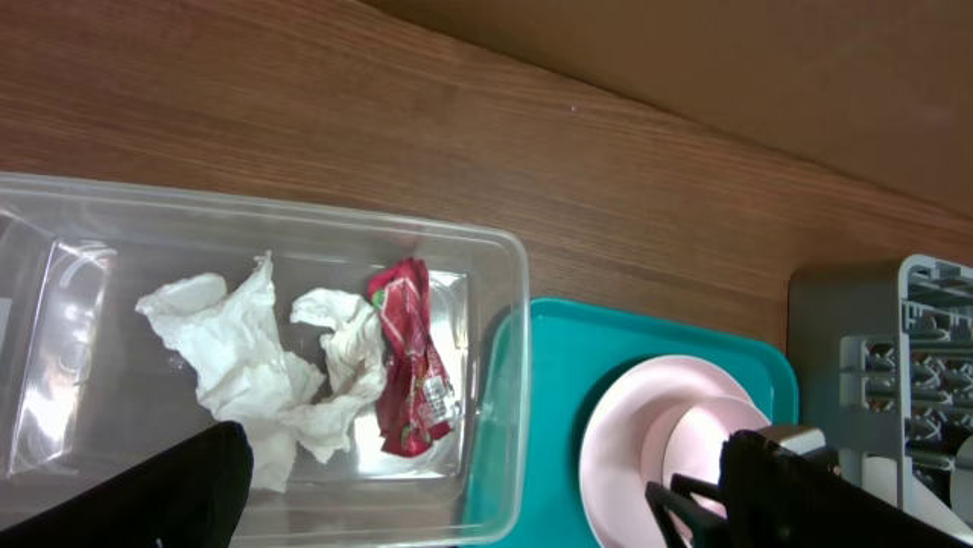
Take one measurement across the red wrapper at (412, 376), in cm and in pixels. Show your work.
Actual size ≈ 13.4 cm
Opposite edges: (402, 261), (420, 454)
Size in pixels = √((420 − 402)² + (454 − 261)²) = 194 px
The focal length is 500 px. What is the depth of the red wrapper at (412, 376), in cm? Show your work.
Depth = focal length × actual size ÷ size in pixels = 500 × 13.4 ÷ 194 = 34.5 cm
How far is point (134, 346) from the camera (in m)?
0.335
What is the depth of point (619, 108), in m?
0.480
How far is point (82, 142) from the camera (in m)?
0.350
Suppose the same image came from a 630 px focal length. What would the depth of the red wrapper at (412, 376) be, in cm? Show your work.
Depth = focal length × actual size ÷ size in pixels = 630 × 13.4 ÷ 194 = 43.5 cm
